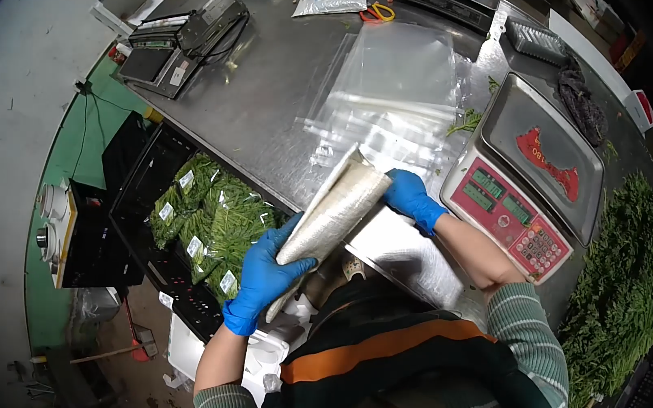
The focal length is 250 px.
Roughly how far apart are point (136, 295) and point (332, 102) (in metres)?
2.11

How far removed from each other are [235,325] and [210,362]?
0.08 meters

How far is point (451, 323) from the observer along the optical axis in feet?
0.71

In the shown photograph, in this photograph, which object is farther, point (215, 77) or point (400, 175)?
point (215, 77)

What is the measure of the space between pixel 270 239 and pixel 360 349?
0.592 feet

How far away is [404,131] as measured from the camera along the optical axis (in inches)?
19.59

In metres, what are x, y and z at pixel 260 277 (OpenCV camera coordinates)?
(-0.085, 0.095, 0.305)

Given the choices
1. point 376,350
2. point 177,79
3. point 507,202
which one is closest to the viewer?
point 376,350

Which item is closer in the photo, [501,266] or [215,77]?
[501,266]

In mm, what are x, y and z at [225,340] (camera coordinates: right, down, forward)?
(-138, 187, 284)

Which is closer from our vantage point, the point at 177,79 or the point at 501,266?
the point at 501,266

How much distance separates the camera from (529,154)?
0.35 meters

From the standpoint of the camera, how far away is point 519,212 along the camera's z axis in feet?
1.21

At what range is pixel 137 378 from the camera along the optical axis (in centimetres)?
126.6

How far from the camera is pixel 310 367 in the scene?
227 mm

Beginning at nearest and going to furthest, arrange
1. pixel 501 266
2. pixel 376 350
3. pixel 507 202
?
1. pixel 376 350
2. pixel 501 266
3. pixel 507 202

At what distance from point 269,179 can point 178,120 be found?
0.41 meters

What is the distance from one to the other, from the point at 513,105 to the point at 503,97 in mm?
31

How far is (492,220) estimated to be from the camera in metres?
0.41

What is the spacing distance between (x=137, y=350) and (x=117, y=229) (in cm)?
155.5

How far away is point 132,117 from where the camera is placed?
113.8 centimetres

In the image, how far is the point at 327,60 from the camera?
57.3cm

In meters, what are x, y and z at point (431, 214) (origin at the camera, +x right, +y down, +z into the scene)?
(0.168, 0.015, 0.374)
